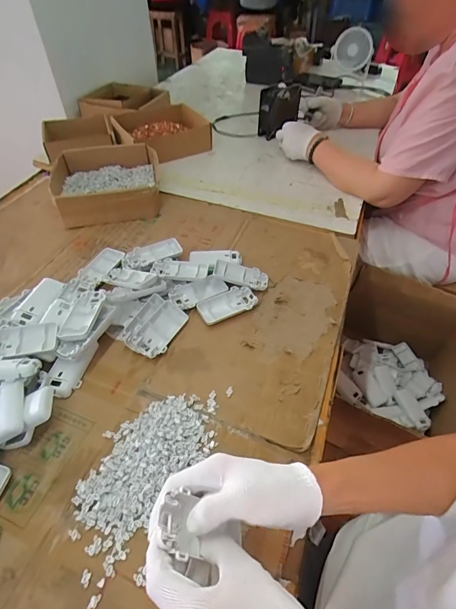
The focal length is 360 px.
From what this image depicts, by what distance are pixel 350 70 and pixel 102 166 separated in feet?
3.101

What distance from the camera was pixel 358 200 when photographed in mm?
757

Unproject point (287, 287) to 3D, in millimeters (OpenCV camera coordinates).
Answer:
(102, -29, 619)

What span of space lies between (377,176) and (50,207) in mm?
670

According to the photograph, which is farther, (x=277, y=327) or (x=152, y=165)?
(x=152, y=165)

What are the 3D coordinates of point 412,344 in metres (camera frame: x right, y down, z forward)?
(0.469, 0.101, 0.915)

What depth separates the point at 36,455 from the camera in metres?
0.427

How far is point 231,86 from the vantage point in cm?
116.7

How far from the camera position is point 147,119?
95.7 cm

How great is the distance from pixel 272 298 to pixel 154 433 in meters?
0.285

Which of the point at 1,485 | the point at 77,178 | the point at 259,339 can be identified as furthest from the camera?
the point at 77,178

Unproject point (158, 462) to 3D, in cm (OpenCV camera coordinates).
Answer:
(-7.9, 18.0, 41.1)

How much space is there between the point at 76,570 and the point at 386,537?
13.07 inches

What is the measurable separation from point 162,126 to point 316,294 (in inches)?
23.39

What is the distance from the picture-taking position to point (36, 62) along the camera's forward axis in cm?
87.6

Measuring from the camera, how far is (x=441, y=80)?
24.01 inches

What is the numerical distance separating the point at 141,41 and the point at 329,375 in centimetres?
124.3

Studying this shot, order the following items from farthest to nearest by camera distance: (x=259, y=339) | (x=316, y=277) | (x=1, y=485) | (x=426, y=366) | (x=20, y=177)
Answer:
(x=20, y=177), (x=426, y=366), (x=316, y=277), (x=259, y=339), (x=1, y=485)

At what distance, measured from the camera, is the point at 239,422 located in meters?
0.460

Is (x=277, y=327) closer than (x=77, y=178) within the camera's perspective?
Yes

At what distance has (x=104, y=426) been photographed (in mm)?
452

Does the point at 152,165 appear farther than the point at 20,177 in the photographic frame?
No

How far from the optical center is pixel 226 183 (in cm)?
81.9
